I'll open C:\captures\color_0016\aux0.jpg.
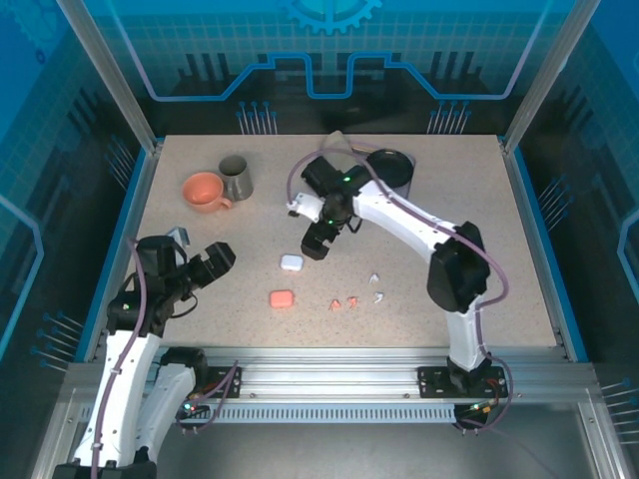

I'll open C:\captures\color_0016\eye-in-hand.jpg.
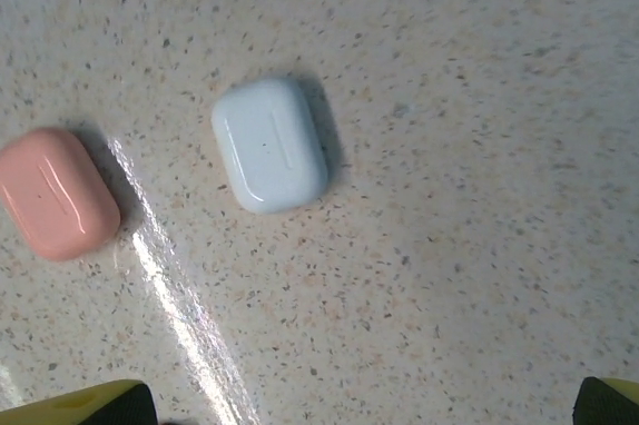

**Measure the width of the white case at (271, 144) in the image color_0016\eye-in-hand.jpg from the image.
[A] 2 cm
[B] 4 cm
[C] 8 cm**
[B]

